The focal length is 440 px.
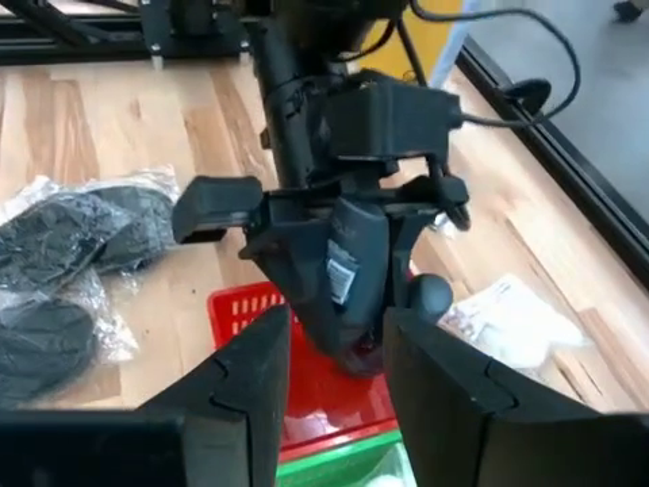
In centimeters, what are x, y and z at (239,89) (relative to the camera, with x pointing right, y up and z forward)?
(-10.2, 18.4, 52.2)

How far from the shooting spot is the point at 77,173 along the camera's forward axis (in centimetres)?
40.0

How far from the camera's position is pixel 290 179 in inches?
9.70

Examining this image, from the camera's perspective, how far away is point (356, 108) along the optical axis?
0.672ft

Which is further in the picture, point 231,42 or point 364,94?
point 231,42

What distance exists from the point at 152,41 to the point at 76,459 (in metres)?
0.566

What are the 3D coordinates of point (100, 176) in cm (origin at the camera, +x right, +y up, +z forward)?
(-21.3, 6.4, 40.3)

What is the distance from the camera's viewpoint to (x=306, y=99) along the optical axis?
0.238 m

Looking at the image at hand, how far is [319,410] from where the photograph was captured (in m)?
0.314

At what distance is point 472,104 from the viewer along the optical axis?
59.6 centimetres

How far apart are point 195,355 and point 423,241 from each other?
0.238m

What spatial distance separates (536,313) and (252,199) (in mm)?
270

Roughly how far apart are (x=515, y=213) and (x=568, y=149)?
136mm

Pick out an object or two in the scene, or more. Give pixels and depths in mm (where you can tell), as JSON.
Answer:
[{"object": "printed label", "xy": [338, 283], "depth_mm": 234}, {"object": "red tray", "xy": [256, 311]}]

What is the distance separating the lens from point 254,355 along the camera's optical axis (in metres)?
0.076

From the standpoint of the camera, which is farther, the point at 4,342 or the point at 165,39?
the point at 165,39

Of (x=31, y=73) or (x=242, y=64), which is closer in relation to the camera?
(x=31, y=73)

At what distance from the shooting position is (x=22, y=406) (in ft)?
0.902
